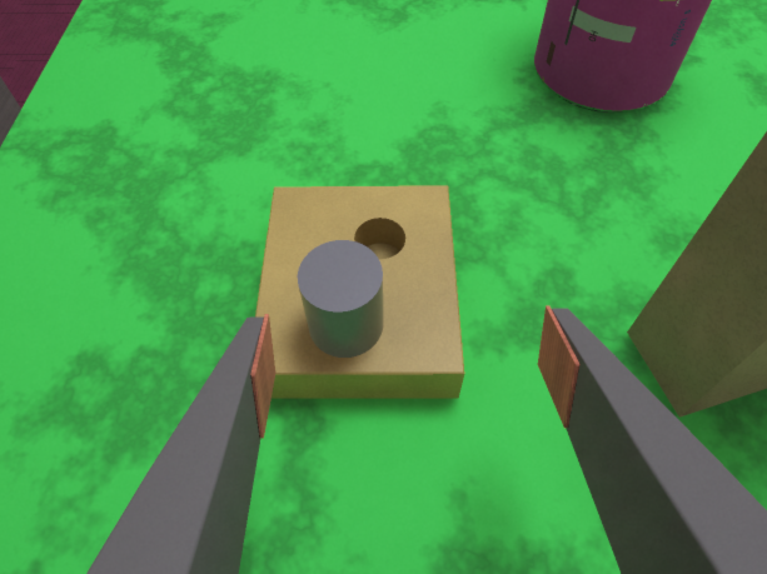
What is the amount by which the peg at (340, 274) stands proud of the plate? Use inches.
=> 1.1 in.
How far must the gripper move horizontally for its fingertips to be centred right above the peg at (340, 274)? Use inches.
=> 1.3 in.
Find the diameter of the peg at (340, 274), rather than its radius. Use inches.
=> 1.0 in.
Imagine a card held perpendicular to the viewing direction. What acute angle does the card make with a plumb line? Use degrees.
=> 58°.
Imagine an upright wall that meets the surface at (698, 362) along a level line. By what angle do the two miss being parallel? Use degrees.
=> 0°.
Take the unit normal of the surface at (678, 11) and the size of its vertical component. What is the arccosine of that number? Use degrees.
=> 90°.
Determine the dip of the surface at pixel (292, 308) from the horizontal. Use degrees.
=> 0°.
